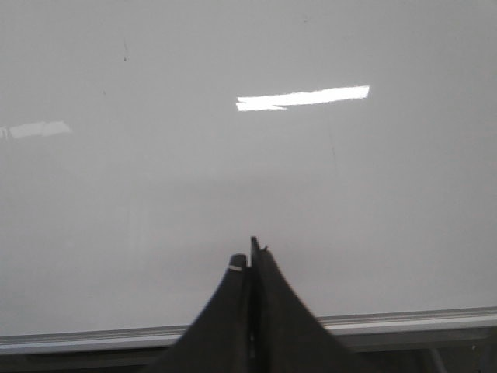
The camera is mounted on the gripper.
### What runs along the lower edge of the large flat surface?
A grey metallic strip runs along the lower edge of the surface.

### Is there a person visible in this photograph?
No, there is no person visible in the photograph.

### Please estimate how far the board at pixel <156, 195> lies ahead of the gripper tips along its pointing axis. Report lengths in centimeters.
The approach-axis offset between the TCP and the board at pixel <156, 195> is 22.6 centimetres.

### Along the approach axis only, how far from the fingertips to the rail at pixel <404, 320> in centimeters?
The gripper's remaining advance to be level with the rail at pixel <404, 320> is 19.2 centimetres.

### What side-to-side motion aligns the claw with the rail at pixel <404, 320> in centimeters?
The left/right gap between the gripper fingers and the rail at pixel <404, 320> measures 14.3 centimetres right.

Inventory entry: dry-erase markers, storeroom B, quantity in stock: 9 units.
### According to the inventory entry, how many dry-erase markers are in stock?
The inventory entry lists 9 units in stock.

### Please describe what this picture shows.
The picture shows a large, glossy white board with bright reflections on its surface and a metallic strip along its bottom, with a dark, pointed gripper in the foreground.

